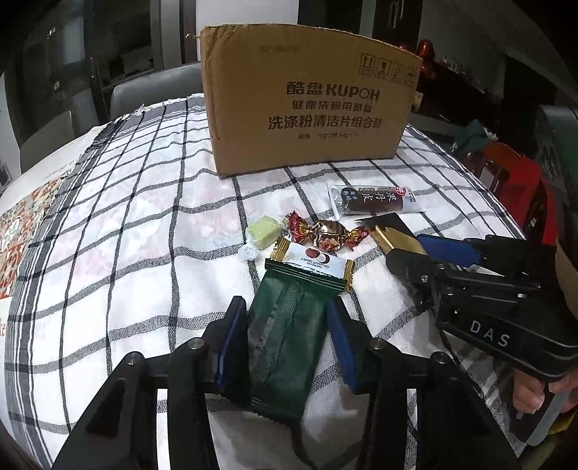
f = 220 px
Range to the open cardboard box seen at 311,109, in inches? It's roughly 7.0 inches from the lens.
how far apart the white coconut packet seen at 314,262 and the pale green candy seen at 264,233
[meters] Roughly 0.041 meters.
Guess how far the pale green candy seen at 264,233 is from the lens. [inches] Maybe 6.2 inches.
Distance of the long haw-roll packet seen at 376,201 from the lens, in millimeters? I'd say 182 millimeters.
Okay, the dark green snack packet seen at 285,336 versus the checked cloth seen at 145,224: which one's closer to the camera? Should be the dark green snack packet.
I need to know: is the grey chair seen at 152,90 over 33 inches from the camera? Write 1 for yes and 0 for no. 0
